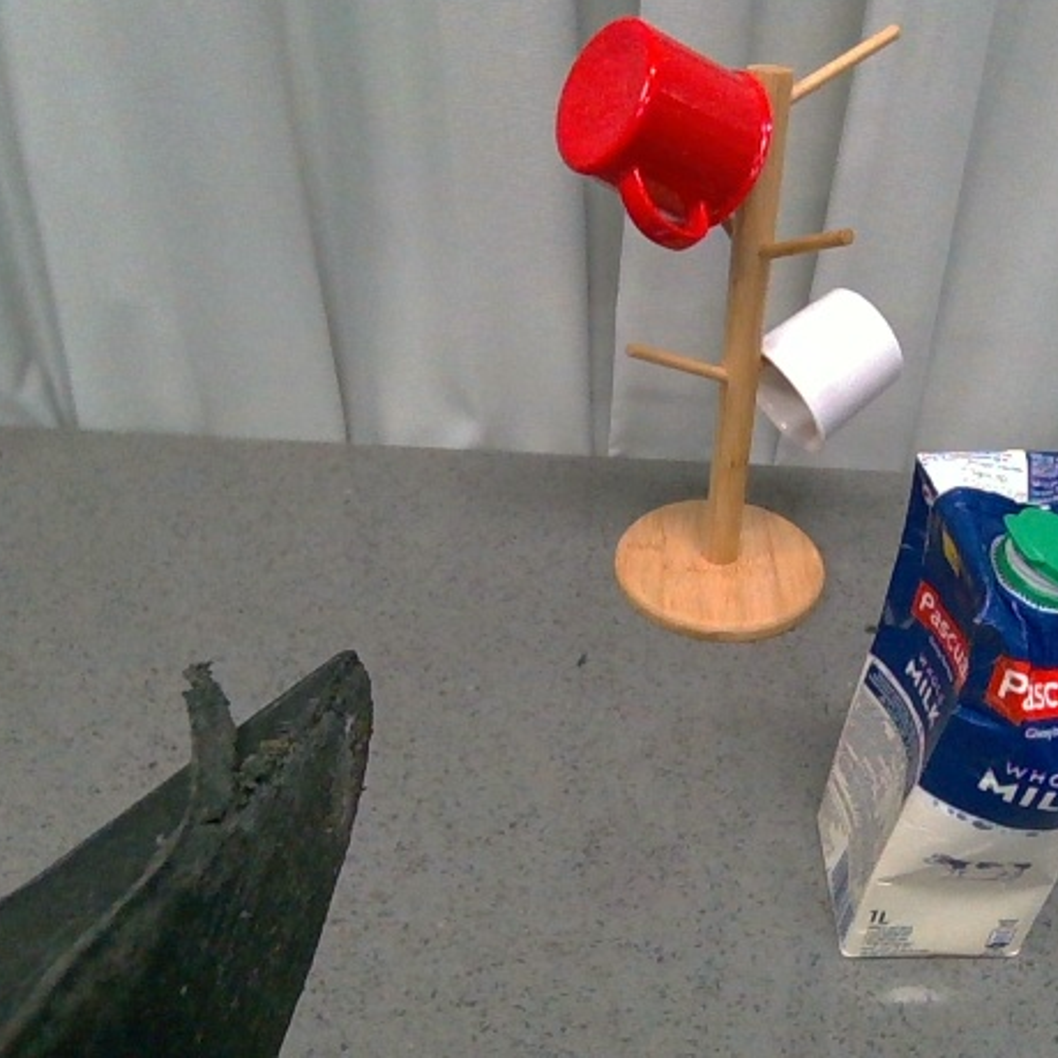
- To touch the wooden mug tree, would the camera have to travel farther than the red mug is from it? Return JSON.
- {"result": "yes"}
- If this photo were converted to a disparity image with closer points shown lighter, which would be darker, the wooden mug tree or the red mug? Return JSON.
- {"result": "the wooden mug tree"}
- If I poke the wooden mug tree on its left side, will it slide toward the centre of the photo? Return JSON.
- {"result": "no"}
